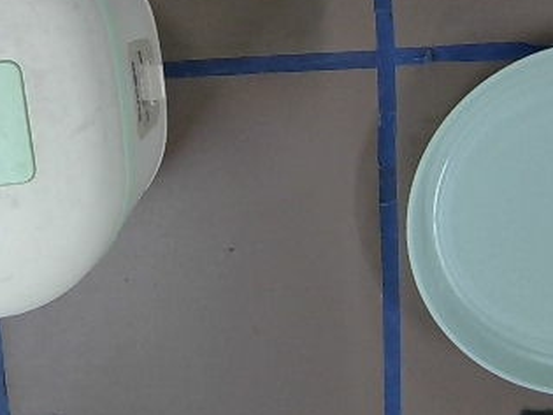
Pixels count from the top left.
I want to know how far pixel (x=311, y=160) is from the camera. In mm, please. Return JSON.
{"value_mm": 478}

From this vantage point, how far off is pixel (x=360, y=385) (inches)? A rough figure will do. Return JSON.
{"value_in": 20}

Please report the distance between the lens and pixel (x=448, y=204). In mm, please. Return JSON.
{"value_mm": 467}

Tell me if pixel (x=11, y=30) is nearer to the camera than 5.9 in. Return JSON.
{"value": false}

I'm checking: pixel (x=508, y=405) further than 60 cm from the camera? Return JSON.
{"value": false}

